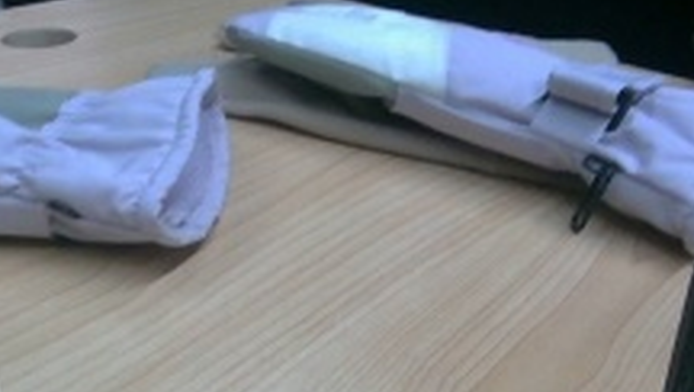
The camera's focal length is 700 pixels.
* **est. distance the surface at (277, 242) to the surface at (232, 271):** 2.5 cm
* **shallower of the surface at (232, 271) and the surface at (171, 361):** The surface at (171, 361)
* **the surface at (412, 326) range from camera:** 21.7 cm
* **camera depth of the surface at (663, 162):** 26.9 cm
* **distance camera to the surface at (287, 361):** 19.6 cm
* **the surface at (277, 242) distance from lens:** 25.3 cm
